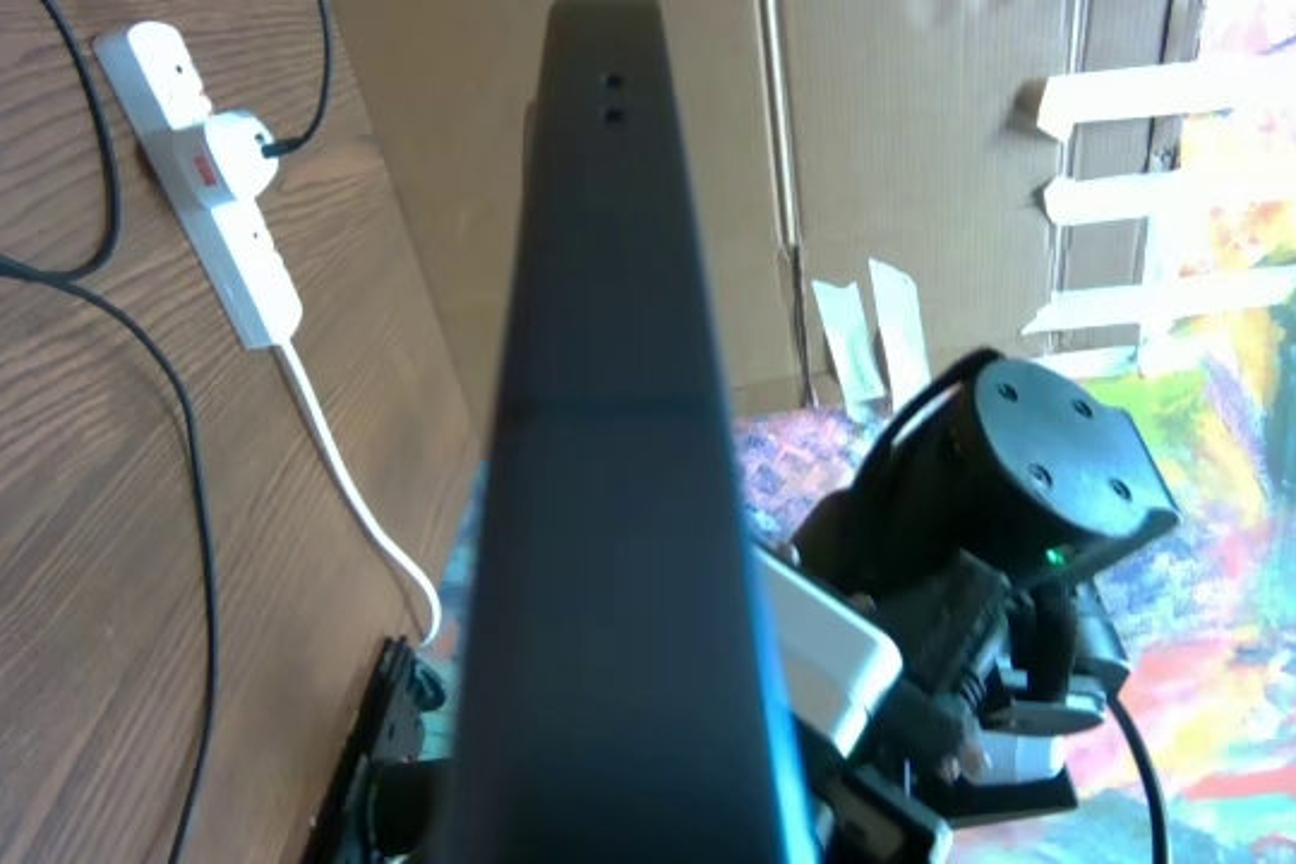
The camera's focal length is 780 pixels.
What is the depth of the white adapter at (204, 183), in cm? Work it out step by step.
Physical size ≈ 6.3 cm
Edge pixels: (172, 200), (262, 154)
Size in pixels = √((262 − 172)² + (200 − 154)²) = 101 px
Distance = focal length × physical size ÷ size in pixels = 780 × 6.3 ÷ 101 = 48.7 cm
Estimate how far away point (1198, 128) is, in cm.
82.5
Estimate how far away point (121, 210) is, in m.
0.448
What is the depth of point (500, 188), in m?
0.866
